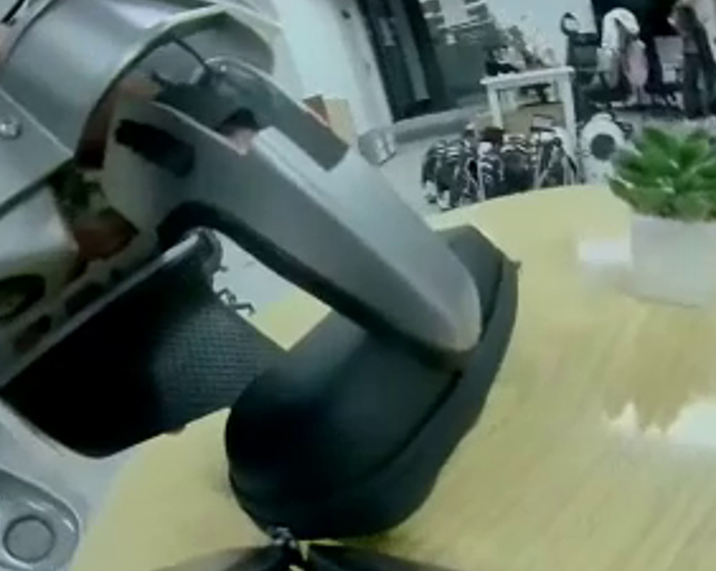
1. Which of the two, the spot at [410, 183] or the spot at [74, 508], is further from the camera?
the spot at [410, 183]
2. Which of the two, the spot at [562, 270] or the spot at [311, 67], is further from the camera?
the spot at [311, 67]
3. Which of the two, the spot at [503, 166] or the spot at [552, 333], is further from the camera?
the spot at [503, 166]
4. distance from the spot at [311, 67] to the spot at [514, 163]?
3.03 m
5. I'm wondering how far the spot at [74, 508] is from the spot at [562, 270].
1.54 m
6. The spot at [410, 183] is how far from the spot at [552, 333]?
3.36 m
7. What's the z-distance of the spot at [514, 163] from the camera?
1.97 m
